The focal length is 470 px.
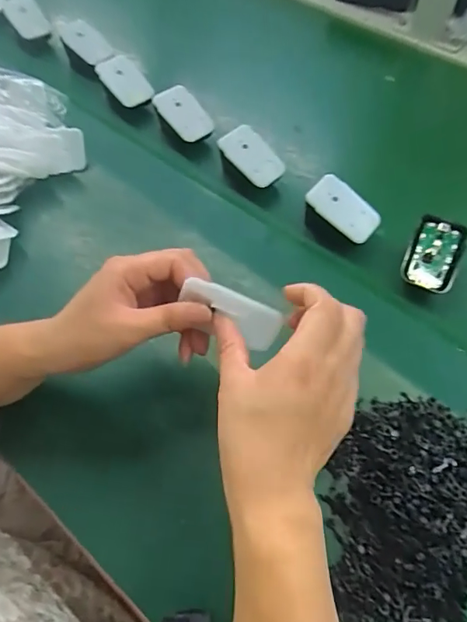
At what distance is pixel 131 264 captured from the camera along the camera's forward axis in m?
0.302

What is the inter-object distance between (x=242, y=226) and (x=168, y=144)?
13.5 cm

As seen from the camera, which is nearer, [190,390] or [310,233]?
[190,390]

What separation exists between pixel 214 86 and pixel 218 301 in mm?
859

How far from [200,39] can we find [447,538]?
89.3 centimetres

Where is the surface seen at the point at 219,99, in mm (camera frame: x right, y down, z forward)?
(-32, -485, 1050)

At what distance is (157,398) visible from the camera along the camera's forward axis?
380mm

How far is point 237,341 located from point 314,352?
0.190 feet

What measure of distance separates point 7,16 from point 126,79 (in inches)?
7.98

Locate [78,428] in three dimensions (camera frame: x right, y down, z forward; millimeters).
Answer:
(-117, 88, 362)

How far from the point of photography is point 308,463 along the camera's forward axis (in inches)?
10.15

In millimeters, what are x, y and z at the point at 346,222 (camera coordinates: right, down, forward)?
(105, -83, 433)

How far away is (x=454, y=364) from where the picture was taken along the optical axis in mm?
413

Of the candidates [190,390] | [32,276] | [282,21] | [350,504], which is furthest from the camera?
[282,21]

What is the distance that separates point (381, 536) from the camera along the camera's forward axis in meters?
0.320

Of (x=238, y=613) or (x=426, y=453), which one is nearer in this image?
(x=238, y=613)

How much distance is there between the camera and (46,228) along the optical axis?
45.7 cm

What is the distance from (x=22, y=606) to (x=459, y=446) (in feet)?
1.099

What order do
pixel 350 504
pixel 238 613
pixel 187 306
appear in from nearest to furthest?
pixel 238 613, pixel 187 306, pixel 350 504

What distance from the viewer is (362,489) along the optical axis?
1.106 feet

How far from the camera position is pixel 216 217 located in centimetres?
47.3

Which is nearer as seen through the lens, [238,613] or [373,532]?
[238,613]

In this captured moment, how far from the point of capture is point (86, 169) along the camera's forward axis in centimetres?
47.3
